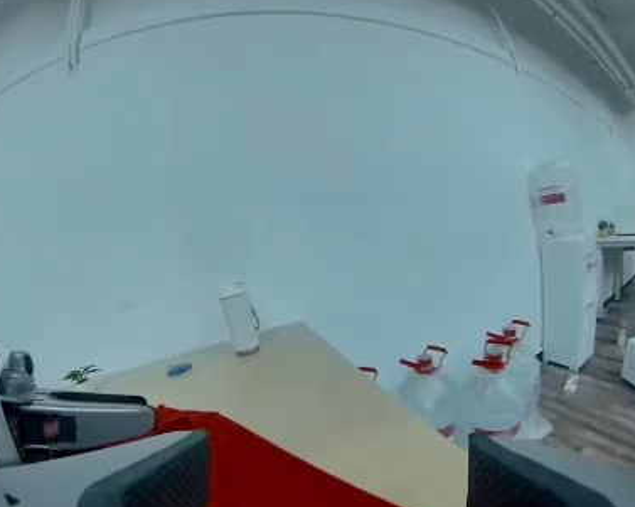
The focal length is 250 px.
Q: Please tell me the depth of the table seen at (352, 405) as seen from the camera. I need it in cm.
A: About 30.7 cm
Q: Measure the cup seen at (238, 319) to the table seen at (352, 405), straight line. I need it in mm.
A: About 415 mm
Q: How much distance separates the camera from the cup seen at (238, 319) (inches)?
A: About 24.9 in
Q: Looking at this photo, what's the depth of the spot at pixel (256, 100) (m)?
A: About 0.953 m
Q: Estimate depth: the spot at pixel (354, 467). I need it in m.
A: About 0.190 m
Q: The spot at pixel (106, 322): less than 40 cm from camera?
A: No
